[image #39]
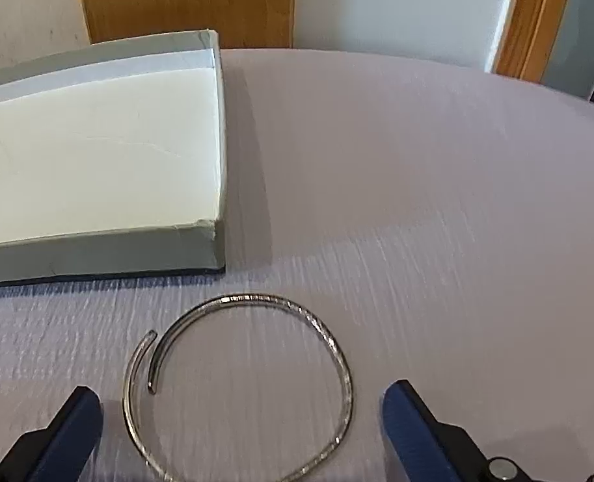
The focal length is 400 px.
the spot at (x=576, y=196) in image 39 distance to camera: 0.215 m
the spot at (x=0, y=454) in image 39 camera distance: 0.091 m
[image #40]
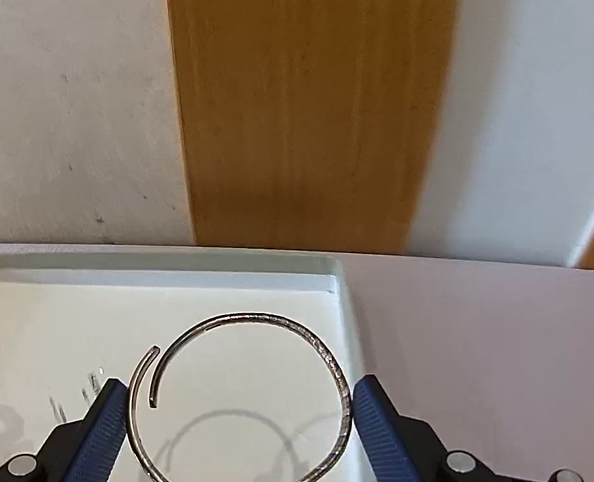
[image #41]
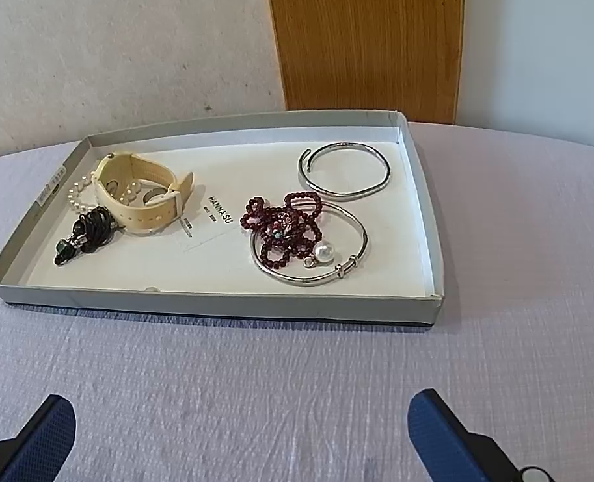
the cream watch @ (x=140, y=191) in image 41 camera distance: 0.315 m
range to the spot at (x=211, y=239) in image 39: 0.128 m
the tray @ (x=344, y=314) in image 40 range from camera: 0.234 m
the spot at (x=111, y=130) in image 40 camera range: 0.252 m
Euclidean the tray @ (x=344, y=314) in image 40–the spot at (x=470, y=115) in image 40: 0.158 m
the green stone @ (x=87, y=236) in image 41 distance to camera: 0.261 m
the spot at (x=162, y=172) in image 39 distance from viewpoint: 0.183 m
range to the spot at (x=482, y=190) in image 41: 0.285 m
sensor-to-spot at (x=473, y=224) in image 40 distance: 0.304 m
